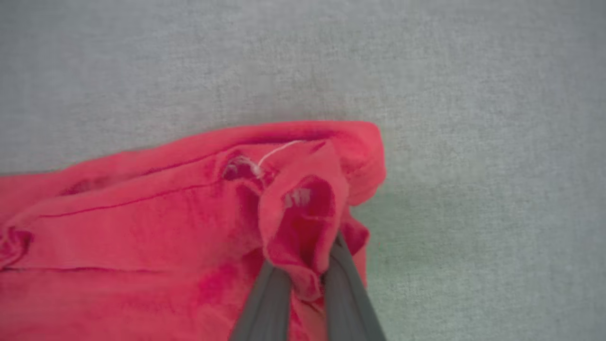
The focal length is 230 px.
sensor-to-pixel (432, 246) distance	13.5cm.
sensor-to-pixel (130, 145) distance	14.4cm.
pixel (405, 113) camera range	14.4cm.
